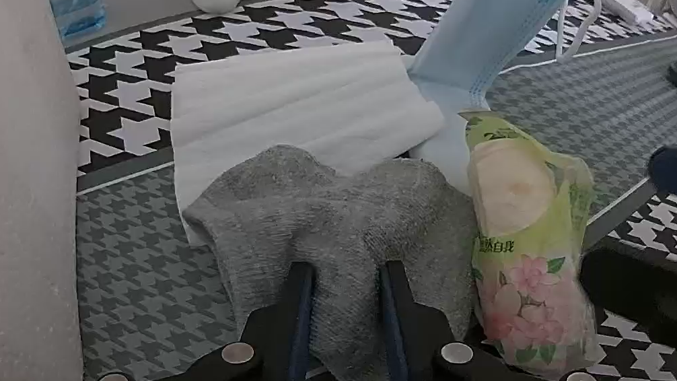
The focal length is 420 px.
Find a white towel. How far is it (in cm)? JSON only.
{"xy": [347, 104], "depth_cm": 18.7}
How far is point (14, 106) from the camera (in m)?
0.10
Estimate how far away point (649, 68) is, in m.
0.28
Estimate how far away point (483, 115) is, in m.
0.14
